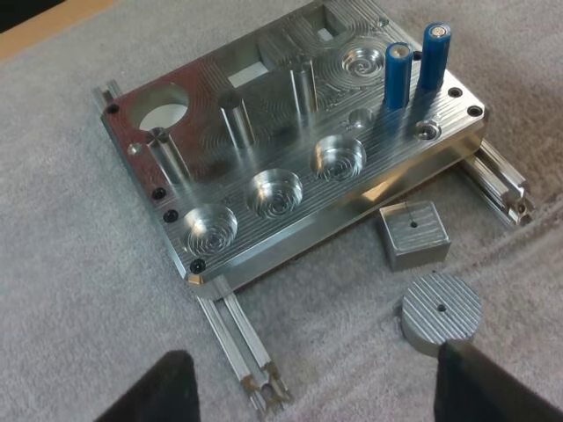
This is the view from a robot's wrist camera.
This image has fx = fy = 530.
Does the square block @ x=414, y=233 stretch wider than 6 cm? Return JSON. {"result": false}
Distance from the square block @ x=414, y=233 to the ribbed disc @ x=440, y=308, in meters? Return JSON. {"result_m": 0.056}
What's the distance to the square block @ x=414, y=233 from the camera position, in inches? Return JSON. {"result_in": 14.7}
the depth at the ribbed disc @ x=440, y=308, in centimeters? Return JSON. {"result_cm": 34.7}
